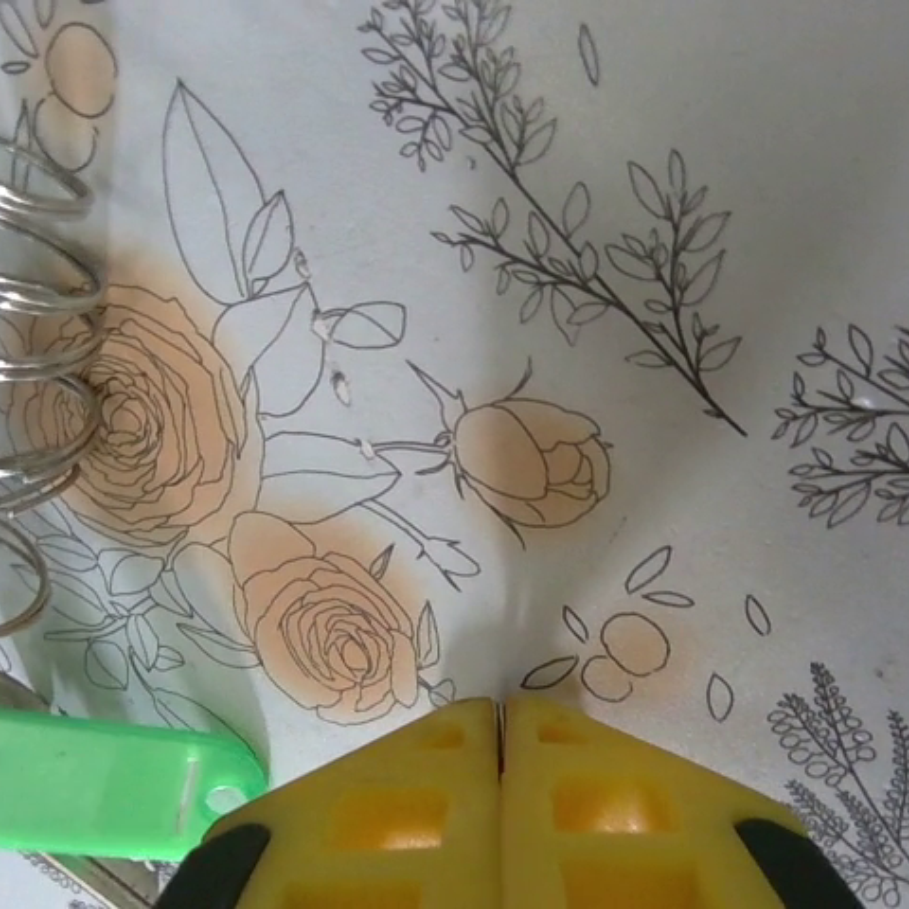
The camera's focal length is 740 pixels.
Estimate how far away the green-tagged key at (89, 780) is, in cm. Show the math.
Actual size: about 1.9 cm
Opposite edges: (83, 855), (95, 721)
Size in pixels = sqrt((95 - 83)^2 + (855 - 721)^2) = 135 px
Depth = focal length * actual size / size in pixels = 740 * 1.9 / 135 = 10.4 cm
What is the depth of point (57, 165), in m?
0.09
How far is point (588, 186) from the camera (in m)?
0.08
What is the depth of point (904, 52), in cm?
6.7
